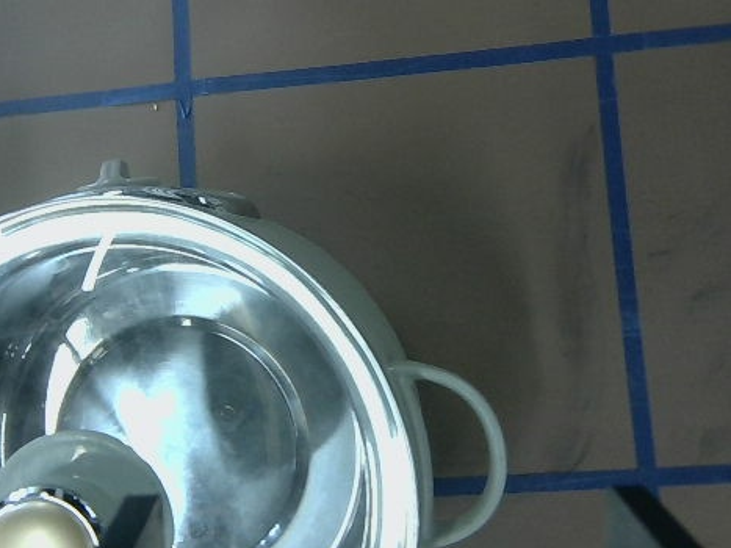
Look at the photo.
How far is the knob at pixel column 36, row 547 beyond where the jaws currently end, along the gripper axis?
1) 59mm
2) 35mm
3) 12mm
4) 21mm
1)
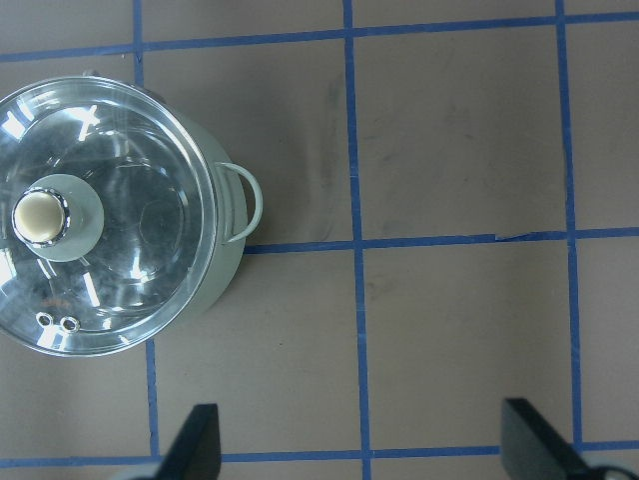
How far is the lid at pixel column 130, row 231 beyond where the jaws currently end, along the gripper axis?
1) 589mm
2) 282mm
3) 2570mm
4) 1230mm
2)
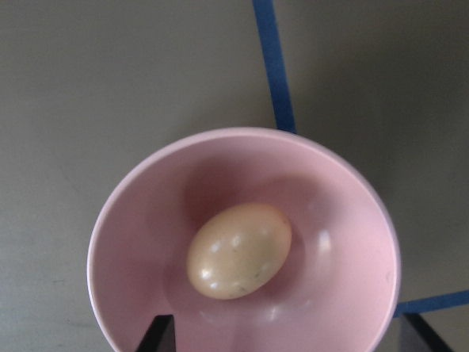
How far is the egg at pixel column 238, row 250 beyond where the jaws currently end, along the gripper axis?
20mm.
